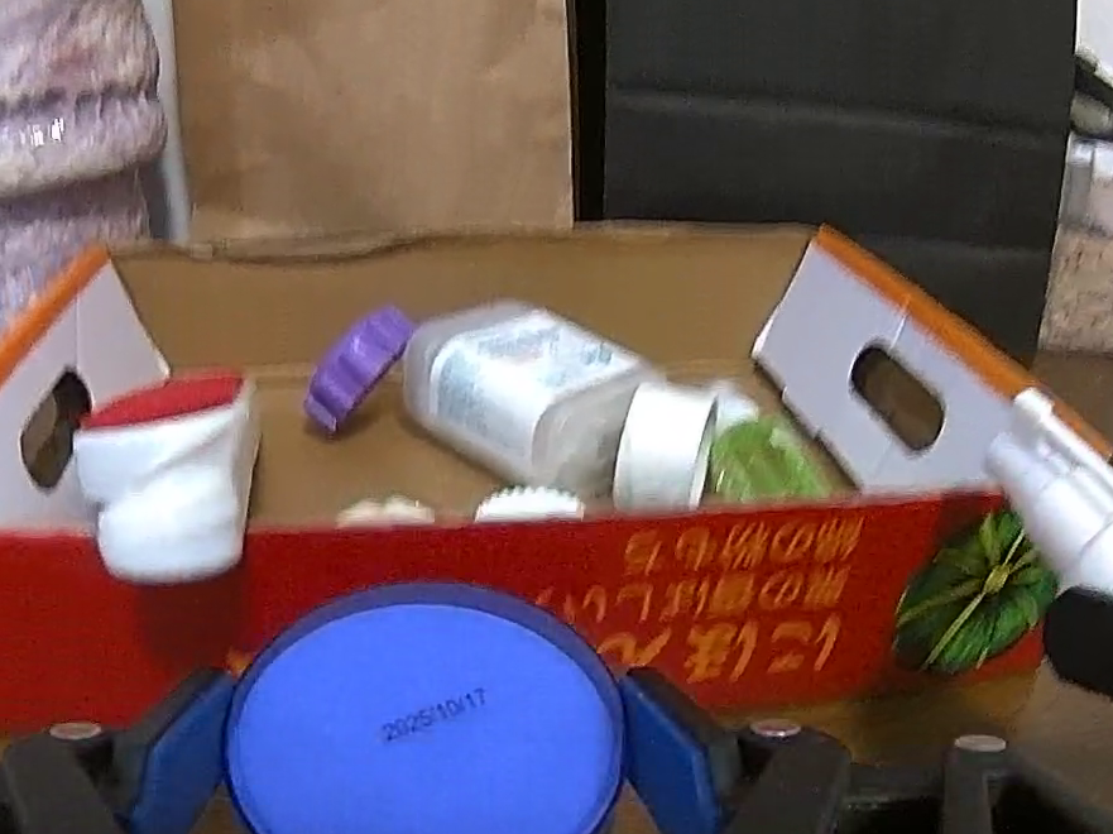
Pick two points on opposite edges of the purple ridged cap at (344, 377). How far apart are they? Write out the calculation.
True span ≈ 5.4 cm
Edges: (311, 421), (398, 309)
Apparent span = √((398 − 311)² + (421 − 309)²) = 142 px
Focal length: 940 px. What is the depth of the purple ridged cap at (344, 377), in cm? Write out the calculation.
Depth = focal length × true span ÷ apparent span = 940 × 5.4 ÷ 142 = 35.7 cm
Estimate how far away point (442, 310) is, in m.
0.409
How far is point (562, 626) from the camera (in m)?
0.156
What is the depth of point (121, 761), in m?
0.107
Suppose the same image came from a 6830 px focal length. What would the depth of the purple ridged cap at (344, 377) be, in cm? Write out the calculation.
Depth = focal length × true span ÷ apparent span = 6830 × 5.4 ÷ 142 = 259.7 cm
